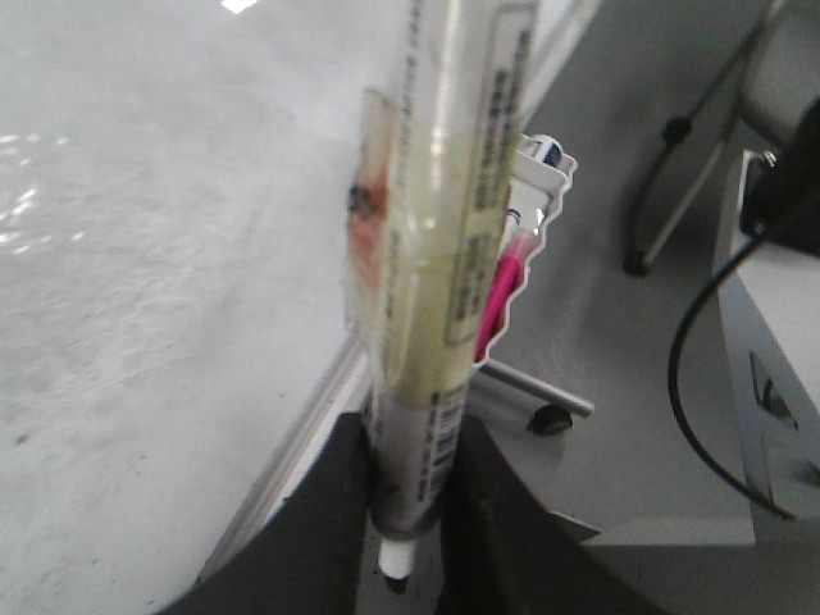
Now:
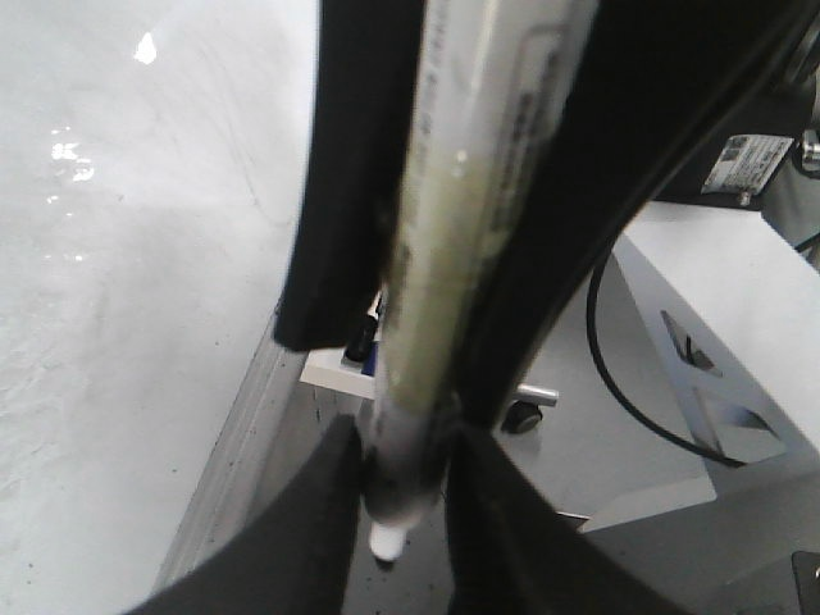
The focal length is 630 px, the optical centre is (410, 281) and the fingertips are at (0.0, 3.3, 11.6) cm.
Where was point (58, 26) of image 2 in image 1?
out of view
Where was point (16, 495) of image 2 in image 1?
[142, 384]
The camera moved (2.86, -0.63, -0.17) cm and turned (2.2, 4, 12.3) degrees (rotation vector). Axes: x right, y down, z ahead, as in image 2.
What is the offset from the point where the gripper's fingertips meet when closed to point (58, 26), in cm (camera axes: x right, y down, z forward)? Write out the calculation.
Same point in image 1: out of view, so can't triangulate
Depth by eye ≈ 21.1 cm
Right of the camera = (x − centre x) × depth ÷ focal length = (58 − 410) × 21.1 ÷ 630 = -11.8 cm
Down from the camera = (y − centre y) × depth ÷ focal length = (26 − 281) × 21.1 ÷ 630 = -8.5 cm
Offset = (right, down, depth) − fingertips = (-11.8, -8.5, 21.1) − (0.0, 3.3, 11.6) = (-11.8, -11.8, 9.5) cm
Between the fingers? no
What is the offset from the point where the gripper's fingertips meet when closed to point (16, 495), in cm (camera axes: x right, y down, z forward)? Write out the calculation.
Same point in image 1: (142, 384)
Lens distortion: small
Corrected for the turn = (142, 384) rotated by (-2.2, -4, -12.3) degrees = (118, 475)
Disparity in x = 118 − 16 = 102 px
Pixels from centre = 118 − 410 = -292 px
Depth = (focal length × move right − pixels from centre × move ahead) ÷ disparity = (630 × 2.86 − (-292) × (-0.17)) ÷ 102 = (1801.8 − 49.64) ÷ 102 = 1752.16 ÷ 102 = 17.2 cm
Right of the camera = (x − centre x) × depth ÷ focal length = (16 − 410) × 17.2 ÷ 630 = -10.8 cm
Down from the camera = (y − centre y) × depth ÷ focal length = (495 − 281) × 17.2 ÷ 630 = 5.8 cm
Offset = (right, down, depth) − fingertips = (-10.8, 5.8, 17.2) − (0.0, 3.3, 11.6) = (-10.8, 2.5, 5.6) cm
Between the fingers? no
